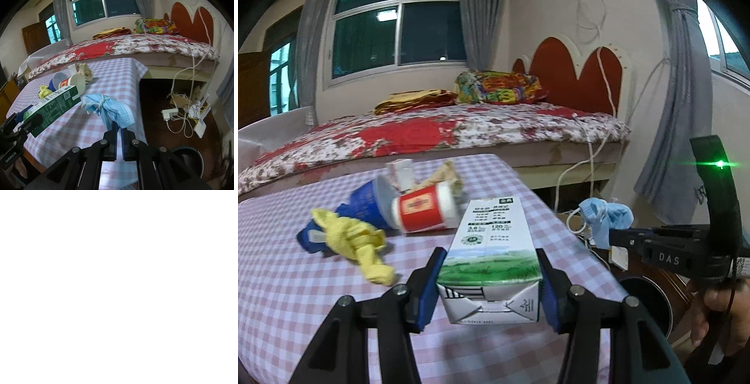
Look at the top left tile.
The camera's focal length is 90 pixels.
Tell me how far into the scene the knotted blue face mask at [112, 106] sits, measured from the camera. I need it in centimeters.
The knotted blue face mask at [112, 106] sits about 10.3cm away.
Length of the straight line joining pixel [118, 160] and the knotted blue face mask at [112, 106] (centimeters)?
They're about 9.5cm apart.
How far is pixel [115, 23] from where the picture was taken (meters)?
Roughly 1.457m.
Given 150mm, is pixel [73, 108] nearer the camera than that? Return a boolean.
False
